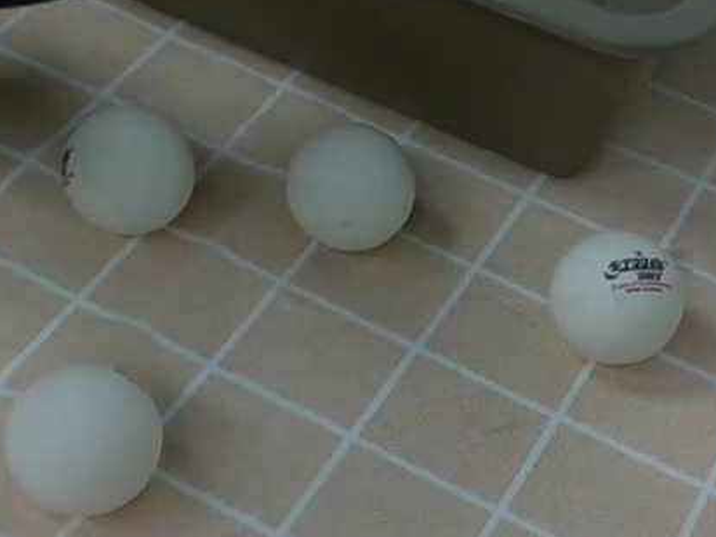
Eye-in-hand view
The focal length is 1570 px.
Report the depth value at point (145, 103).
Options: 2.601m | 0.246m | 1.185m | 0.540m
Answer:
0.540m
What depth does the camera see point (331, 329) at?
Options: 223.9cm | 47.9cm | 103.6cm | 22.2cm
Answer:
47.9cm
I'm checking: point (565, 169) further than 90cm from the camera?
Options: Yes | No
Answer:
No
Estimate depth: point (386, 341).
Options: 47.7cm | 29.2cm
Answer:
47.7cm
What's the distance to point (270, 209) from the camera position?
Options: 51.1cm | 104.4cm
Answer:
51.1cm
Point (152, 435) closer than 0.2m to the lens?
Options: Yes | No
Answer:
No
